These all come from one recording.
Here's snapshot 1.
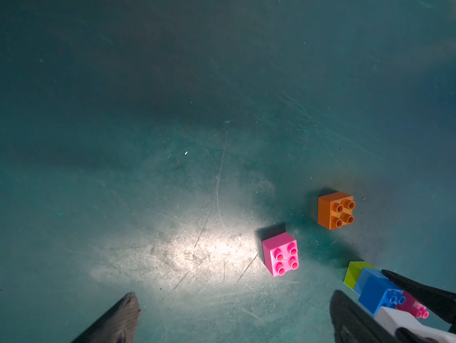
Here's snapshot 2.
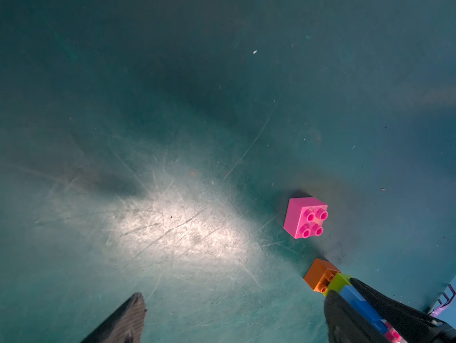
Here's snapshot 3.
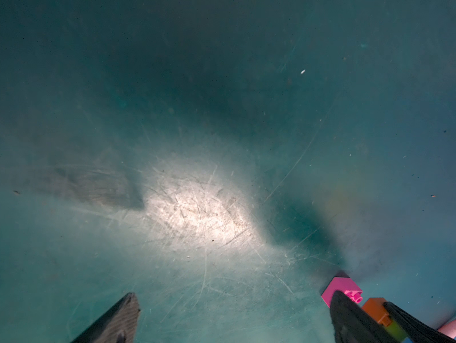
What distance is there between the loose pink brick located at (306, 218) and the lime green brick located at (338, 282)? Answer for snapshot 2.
About 10.4 centimetres
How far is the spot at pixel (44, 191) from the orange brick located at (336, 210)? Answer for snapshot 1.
About 25.5 centimetres
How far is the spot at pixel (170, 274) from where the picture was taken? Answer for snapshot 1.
About 18.1 centimetres
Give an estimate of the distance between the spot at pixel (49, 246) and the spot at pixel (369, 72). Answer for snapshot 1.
About 32.8 centimetres
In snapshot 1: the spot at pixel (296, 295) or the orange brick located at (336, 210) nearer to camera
The orange brick located at (336, 210)
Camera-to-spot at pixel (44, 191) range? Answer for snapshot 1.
About 14.2 centimetres
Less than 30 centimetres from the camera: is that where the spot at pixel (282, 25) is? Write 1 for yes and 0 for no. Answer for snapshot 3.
1
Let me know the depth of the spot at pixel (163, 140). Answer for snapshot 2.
About 12.8 centimetres
